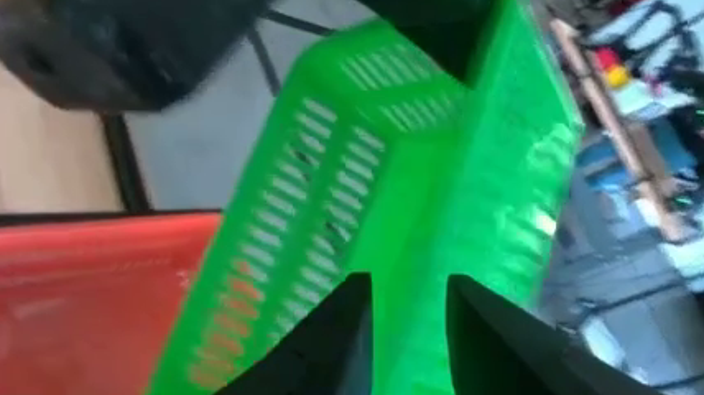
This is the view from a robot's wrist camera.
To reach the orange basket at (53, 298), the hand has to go left.
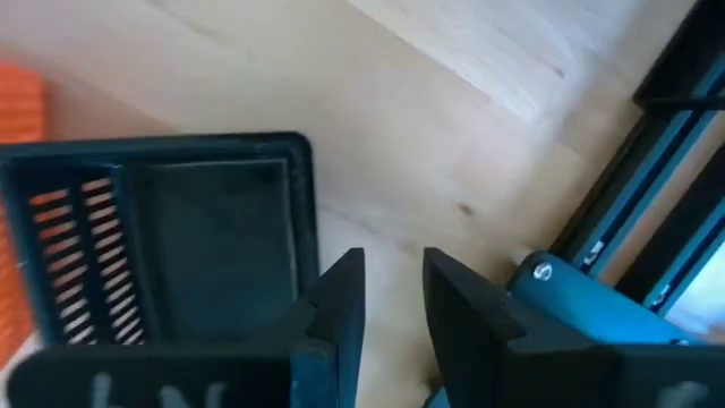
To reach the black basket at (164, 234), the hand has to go left.
